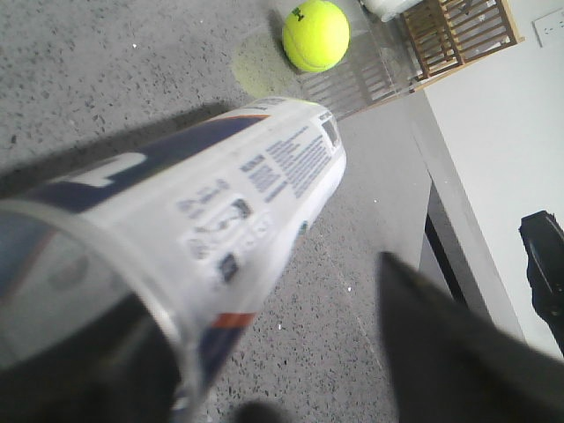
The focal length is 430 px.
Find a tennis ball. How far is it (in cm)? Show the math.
Pixel: (315, 33)
Edge pixels: (283, 36), (349, 36)
Size in the image = 349 − 283 = 66 px
Physical size ≈ 6.5 cm
Distance = focal length × physical size ÷ size in the image = 430 × 6.5 ÷ 66 = 42.3 cm
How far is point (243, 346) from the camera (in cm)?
23.5
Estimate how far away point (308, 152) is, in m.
0.199
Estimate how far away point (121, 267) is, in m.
0.097
